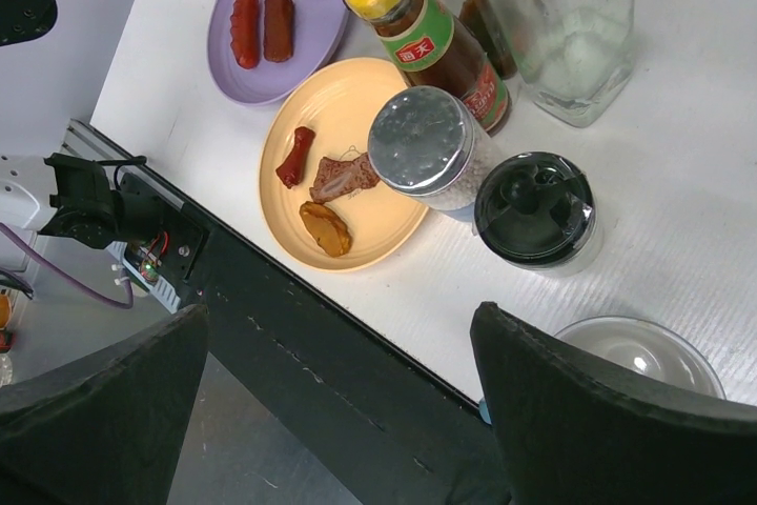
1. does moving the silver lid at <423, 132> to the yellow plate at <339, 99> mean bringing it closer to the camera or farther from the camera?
farther
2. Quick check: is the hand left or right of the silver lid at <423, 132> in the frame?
left
